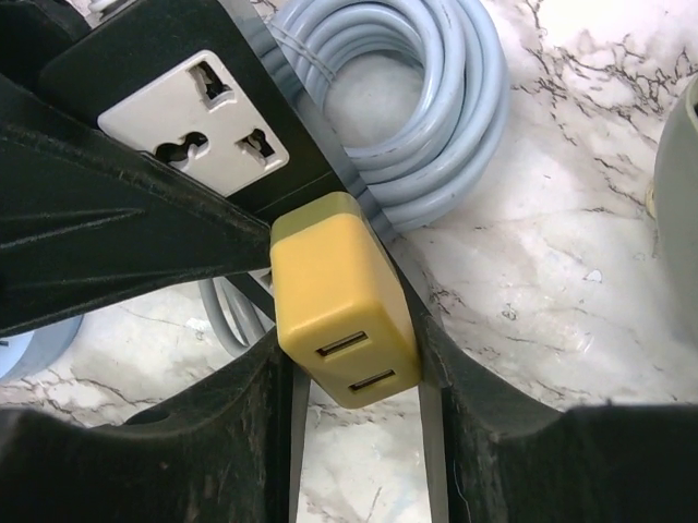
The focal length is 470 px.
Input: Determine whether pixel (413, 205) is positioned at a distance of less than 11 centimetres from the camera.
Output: Nope.
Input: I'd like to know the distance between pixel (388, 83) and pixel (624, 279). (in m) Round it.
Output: Roughly 0.14 metres.
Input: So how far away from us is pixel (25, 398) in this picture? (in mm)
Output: Roughly 275 millimetres.
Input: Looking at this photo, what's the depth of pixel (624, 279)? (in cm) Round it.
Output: Roughly 20 centimetres.
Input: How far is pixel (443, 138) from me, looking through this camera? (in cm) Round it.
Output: Roughly 18 centimetres.
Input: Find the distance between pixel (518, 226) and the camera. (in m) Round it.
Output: Roughly 0.21 metres.
